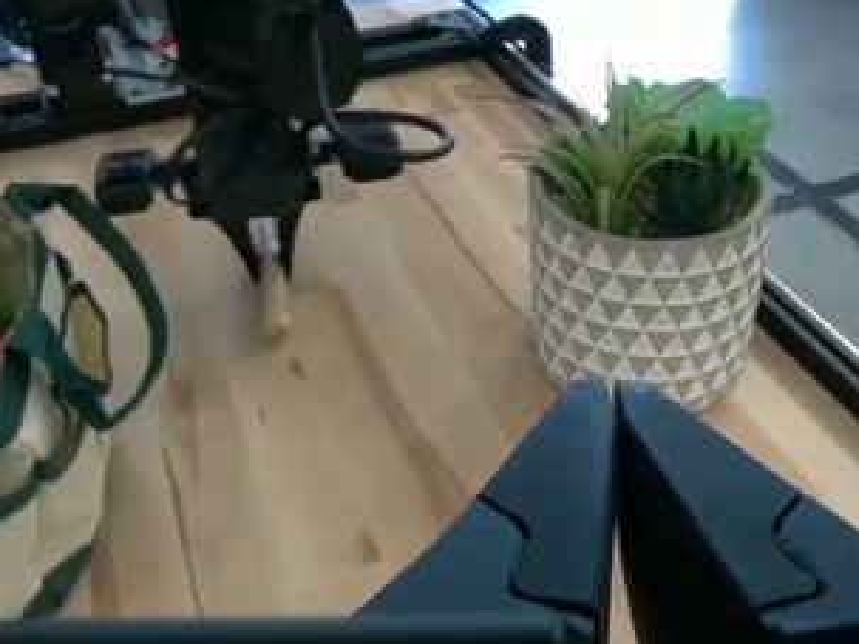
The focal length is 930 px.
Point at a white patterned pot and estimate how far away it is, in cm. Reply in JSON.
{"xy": [642, 302], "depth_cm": 46.7}
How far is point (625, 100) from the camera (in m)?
0.47
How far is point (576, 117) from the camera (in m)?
0.78
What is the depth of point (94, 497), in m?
0.41
